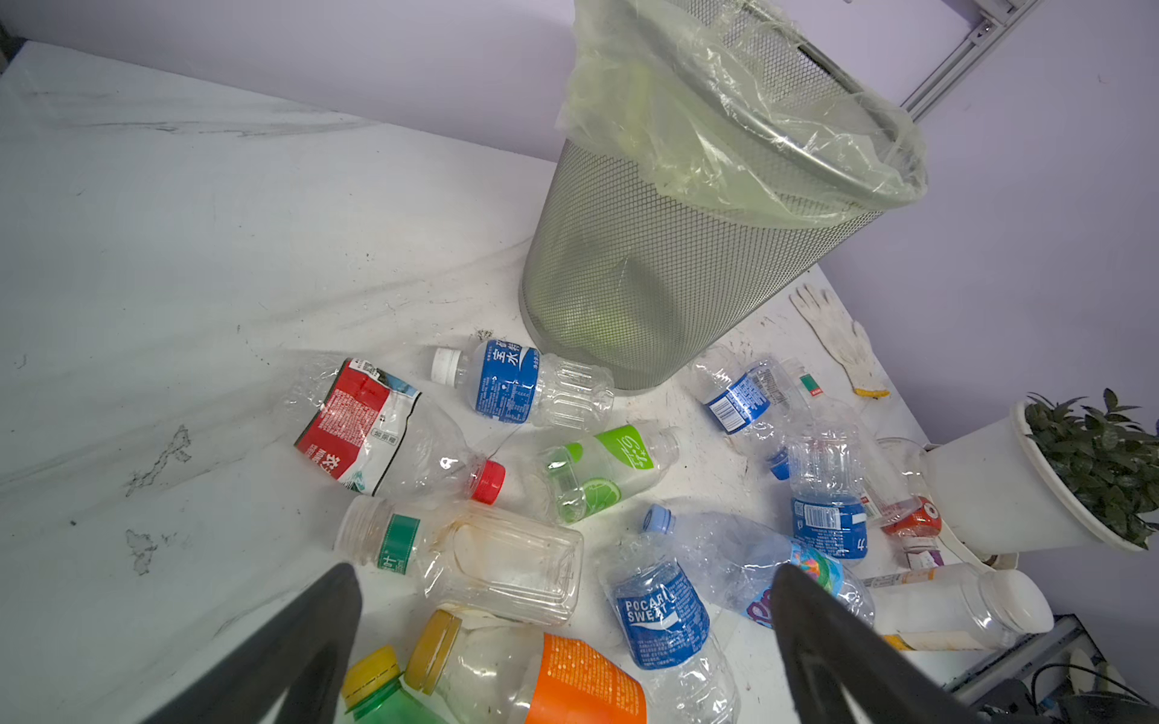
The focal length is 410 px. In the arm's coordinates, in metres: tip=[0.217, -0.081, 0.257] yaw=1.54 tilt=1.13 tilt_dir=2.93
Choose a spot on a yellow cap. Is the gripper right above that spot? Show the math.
Yellow cap: at (428, 659)
Where the gripper would land: (437, 645)
Offset right in the image ~ -0.004 m
Offset up in the image ~ -0.007 m
Image right, in the arm's axes = (cos(yaw), sin(yaw)) = (cos(1.54), sin(1.54)) = (0.031, 1.000)
Image up, in the arm's axes = (-sin(yaw), cos(yaw)) = (-1.000, 0.031)
Move = offset right * image right + offset up * image up = -0.004 * (0.031, 1.000) + (-0.007) * (-1.000, 0.031) = (0.007, -0.004) m
New position = tip + move = (0.217, -0.081) + (0.007, -0.004) = (0.224, -0.085) m
Distance to move = sqrt(0.007**2 + (-0.004)**2) = 0.008 m
Lined up (within 0.02 m)? 0.008 < 0.02, so yes
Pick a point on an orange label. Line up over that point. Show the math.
Orange label: at (585, 692)
Where the gripper would land: (437, 645)
Offset right in the image ~ 0.093 m
Offset up in the image ~ -0.023 m
Image right, in the arm's axes = (cos(yaw), sin(yaw)) = (cos(1.54), sin(1.54)) = (0.031, 1.000)
Image up, in the arm's axes = (-sin(yaw), cos(yaw)) = (-1.000, 0.031)
Move = offset right * image right + offset up * image up = 0.093 * (0.031, 1.000) + (-0.023) * (-1.000, 0.031) = (0.026, 0.092) m
New position = tip + move = (0.217, -0.081) + (0.026, 0.092) = (0.243, 0.011) m
Distance to move = sqrt(0.026**2 + 0.092**2) = 0.096 m
Lined up already (within 0.02 m)? 0.096 >= 0.02, so no
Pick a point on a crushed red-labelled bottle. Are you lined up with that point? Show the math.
Crushed red-labelled bottle: at (376, 435)
Where the gripper would land: (437, 645)
Offset right in the image ~ -0.067 m
Offset up in the image ~ 0.120 m
Image right, in the arm's axes = (cos(yaw), sin(yaw)) = (cos(1.54), sin(1.54)) = (0.031, 1.000)
Image up, in the arm's axes = (-sin(yaw), cos(yaw)) = (-1.000, 0.031)
Move = offset right * image right + offset up * image up = -0.067 * (0.031, 1.000) + 0.120 * (-1.000, 0.031) = (-0.122, -0.063) m
New position = tip + move = (0.217, -0.081) + (-0.122, -0.063) = (0.095, -0.144) m
Distance to move = sqrt((-0.122)**2 + (-0.063)**2) = 0.137 m
Lined up (within 0.02 m)? 0.137 >= 0.02, so no
